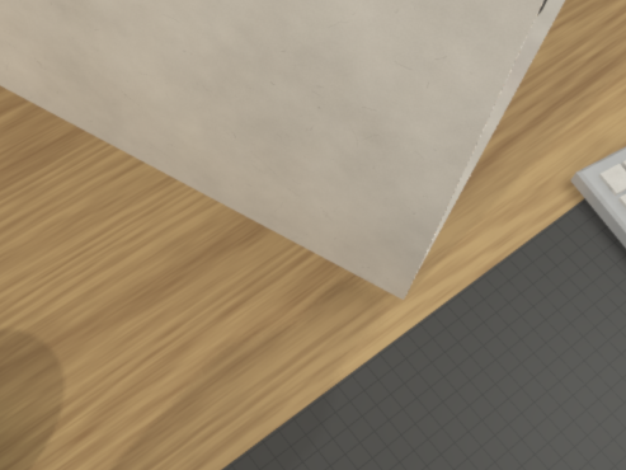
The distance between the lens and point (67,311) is 517 mm.
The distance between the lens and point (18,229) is 538 mm.
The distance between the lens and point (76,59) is 509 mm.
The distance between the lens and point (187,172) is 550 mm.
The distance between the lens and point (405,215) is 470 mm.
